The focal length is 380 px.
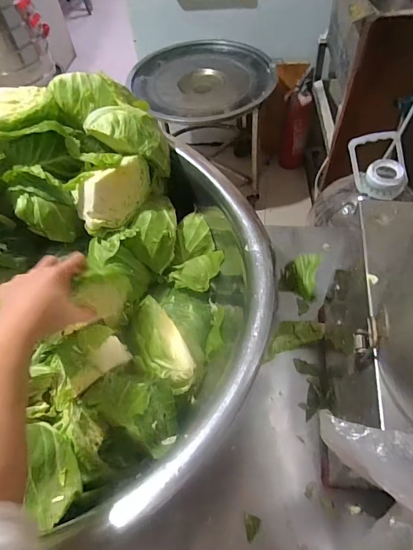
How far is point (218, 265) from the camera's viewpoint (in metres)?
0.651

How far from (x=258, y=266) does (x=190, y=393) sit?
0.727ft

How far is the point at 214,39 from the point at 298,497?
1.935 metres

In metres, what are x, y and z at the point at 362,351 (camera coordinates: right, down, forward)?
(0.147, 0.072, 0.360)

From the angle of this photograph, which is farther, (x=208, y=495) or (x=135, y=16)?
(x=135, y=16)

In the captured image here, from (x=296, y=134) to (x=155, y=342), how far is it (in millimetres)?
1756

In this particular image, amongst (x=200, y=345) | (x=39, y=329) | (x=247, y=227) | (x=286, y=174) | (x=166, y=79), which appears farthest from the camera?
(x=286, y=174)

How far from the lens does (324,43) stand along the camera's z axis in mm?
1752

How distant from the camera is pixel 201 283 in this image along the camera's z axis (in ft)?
2.120

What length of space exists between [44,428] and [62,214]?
12.37 inches

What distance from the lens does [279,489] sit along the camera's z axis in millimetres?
542

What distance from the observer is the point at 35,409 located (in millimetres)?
465

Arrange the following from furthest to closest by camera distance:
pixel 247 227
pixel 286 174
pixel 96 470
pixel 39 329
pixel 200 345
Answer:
pixel 286 174 > pixel 200 345 > pixel 247 227 > pixel 96 470 > pixel 39 329

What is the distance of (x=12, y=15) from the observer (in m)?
2.217

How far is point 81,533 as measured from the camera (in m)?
0.393

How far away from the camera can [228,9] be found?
5.709 ft

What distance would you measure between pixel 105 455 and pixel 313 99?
1.902 meters

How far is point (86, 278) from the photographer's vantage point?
0.483 metres

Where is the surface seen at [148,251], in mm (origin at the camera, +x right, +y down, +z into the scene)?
(-95, -39, 627)

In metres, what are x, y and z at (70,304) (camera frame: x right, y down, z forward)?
(-0.164, 0.036, 0.462)

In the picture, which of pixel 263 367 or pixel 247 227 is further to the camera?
pixel 263 367

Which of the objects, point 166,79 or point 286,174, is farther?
point 286,174

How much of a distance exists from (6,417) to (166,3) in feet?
6.361
